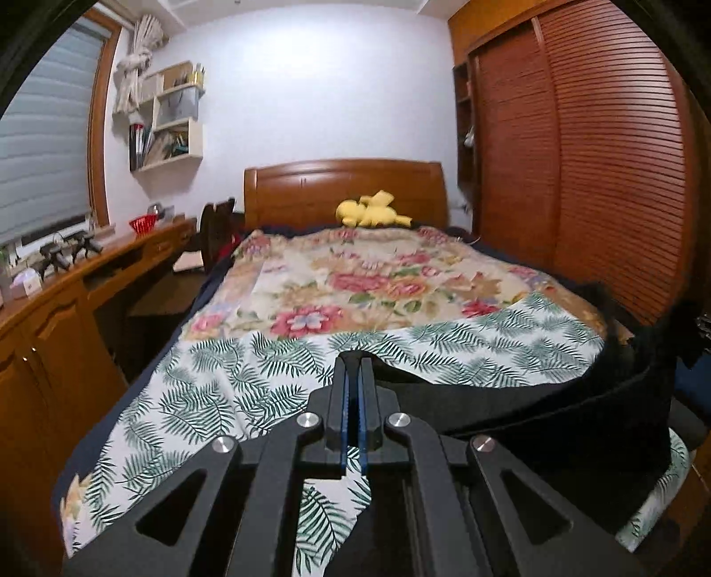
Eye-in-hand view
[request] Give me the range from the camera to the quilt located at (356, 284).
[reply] 1.03 m
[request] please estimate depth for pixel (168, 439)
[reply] 0.34 m
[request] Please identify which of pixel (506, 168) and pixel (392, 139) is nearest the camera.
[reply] pixel (506, 168)
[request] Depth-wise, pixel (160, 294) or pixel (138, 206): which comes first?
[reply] pixel (160, 294)
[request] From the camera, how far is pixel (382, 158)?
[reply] 1.84 m
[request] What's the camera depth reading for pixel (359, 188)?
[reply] 1.80 m
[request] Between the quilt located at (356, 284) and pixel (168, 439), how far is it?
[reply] 0.81 m
